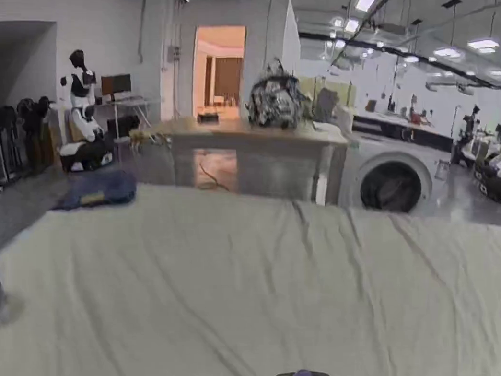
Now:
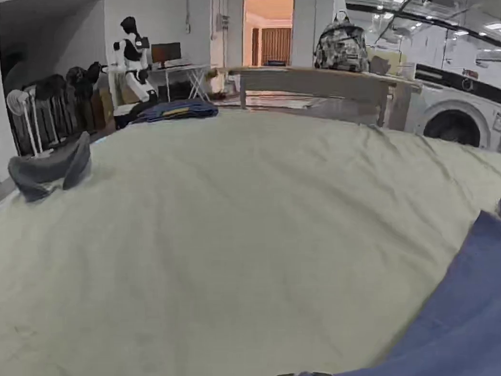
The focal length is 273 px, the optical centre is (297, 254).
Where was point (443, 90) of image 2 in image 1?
[382, 142]
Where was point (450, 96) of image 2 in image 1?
[390, 149]
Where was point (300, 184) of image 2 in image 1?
[188, 339]
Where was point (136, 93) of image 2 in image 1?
[82, 131]
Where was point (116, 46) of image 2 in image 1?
[64, 81]
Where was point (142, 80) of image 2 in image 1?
[88, 118]
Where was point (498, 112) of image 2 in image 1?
[440, 160]
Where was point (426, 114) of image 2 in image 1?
[365, 167]
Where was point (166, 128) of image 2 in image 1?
[82, 223]
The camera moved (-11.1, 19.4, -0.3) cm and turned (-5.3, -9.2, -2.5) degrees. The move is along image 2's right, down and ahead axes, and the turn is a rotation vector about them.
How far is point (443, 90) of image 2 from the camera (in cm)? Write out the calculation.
Same point in image 1: (382, 142)
Lens distortion: too large to triangulate
Depth ≈ 111.6 cm
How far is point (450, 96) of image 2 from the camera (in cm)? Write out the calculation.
Same point in image 1: (390, 149)
Lens distortion: too large to triangulate
Depth ≈ 112.5 cm
